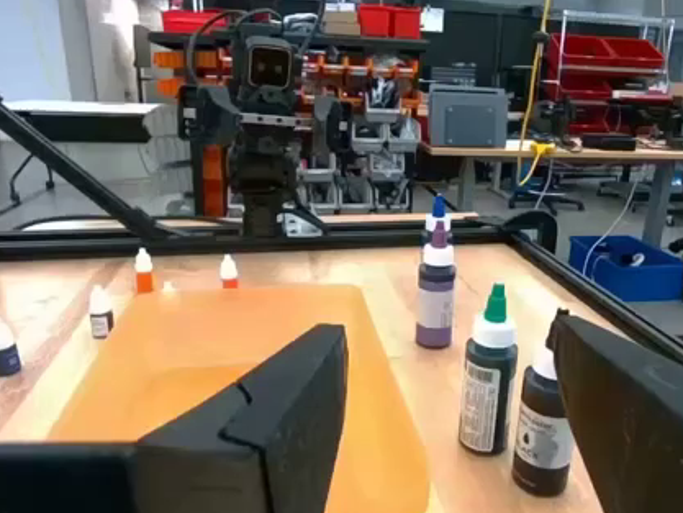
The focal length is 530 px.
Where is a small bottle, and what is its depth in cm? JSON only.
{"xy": [492, 343], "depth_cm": 33.8}
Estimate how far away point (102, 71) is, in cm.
429.3
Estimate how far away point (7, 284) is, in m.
0.592
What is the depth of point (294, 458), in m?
0.068
